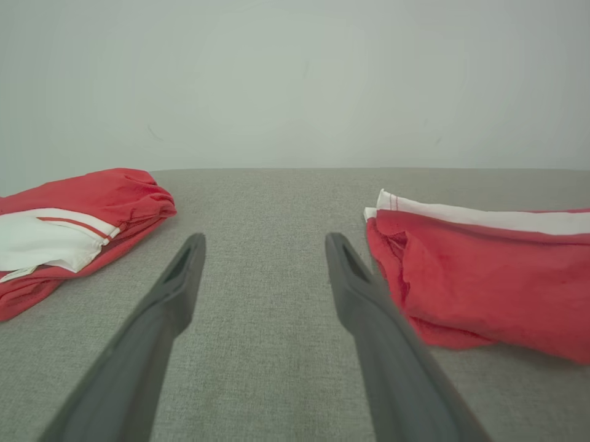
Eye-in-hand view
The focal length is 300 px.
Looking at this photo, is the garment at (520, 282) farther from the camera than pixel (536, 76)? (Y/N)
N

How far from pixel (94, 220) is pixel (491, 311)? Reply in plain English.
Somewhere around 32 cm.

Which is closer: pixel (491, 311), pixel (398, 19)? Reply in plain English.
That would be pixel (491, 311).

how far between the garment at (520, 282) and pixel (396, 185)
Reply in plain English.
I get 21 cm.

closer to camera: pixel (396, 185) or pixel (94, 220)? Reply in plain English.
It looks like pixel (94, 220) is nearer.

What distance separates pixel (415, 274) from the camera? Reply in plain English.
It's about 23 cm away.

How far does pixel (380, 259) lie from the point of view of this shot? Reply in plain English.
26 cm.

